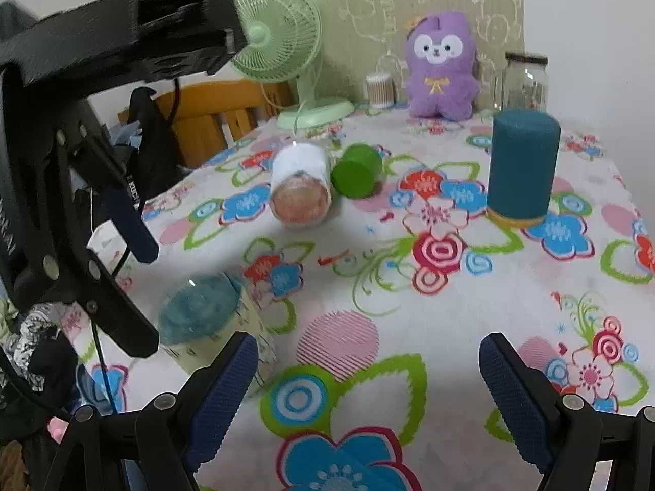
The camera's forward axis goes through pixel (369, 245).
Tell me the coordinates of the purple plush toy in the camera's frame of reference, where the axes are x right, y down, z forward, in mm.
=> (132, -295, 495)
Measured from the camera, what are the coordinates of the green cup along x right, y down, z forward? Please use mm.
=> (-15, -82, 335)
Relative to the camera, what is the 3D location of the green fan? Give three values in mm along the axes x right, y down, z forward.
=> (-148, -396, 413)
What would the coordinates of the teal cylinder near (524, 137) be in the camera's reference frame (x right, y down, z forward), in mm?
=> (130, -95, 225)
